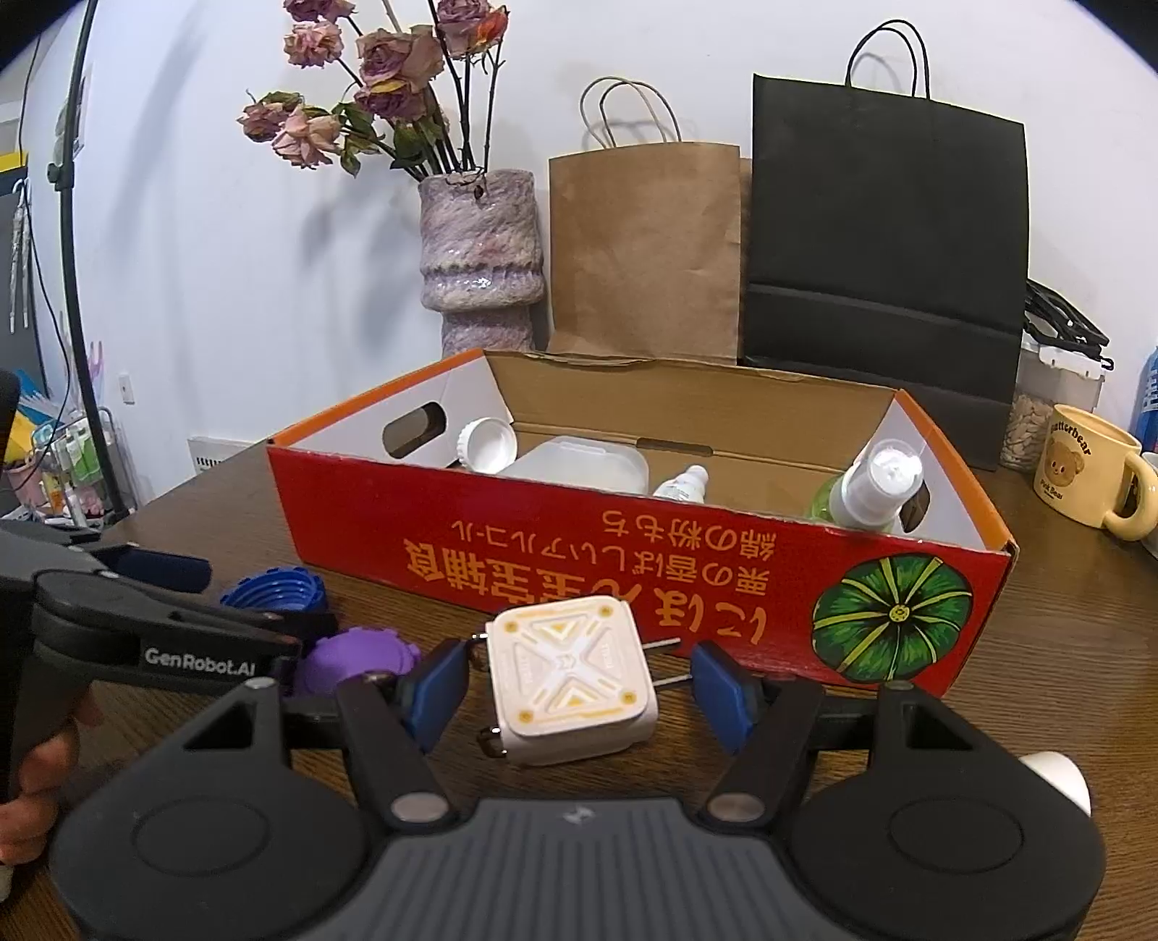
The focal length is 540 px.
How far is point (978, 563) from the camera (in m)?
0.14
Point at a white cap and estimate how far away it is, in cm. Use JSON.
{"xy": [488, 446], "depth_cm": 35.6}
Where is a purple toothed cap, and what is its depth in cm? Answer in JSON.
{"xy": [355, 651], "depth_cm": 18.7}
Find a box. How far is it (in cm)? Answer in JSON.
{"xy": [794, 596], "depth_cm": 17.5}
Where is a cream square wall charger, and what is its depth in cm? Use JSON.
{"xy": [572, 688], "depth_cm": 12.7}
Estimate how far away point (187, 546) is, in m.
0.29
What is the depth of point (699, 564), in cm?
18.2
